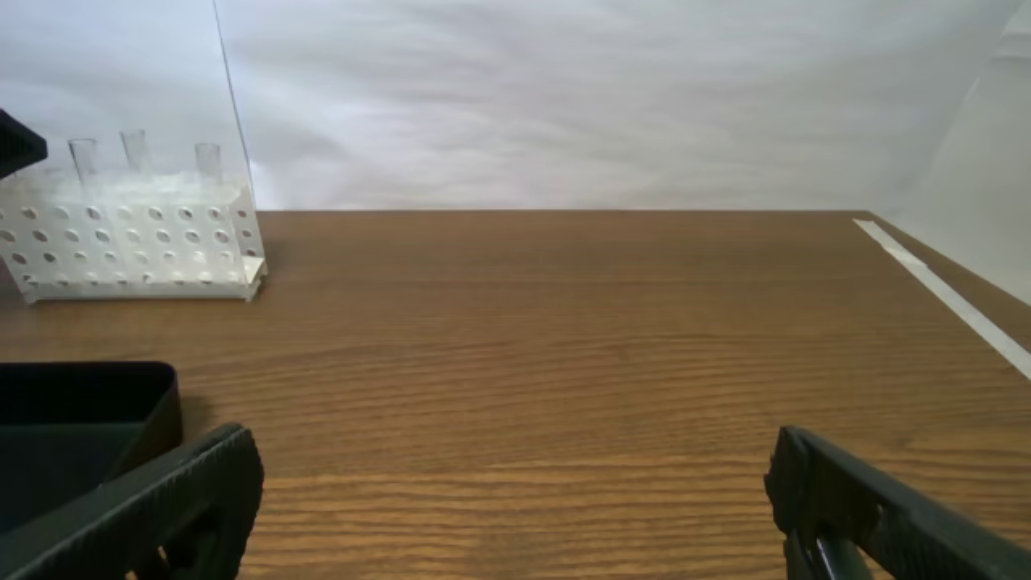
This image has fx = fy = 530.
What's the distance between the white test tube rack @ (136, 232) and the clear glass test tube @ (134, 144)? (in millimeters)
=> 202 mm
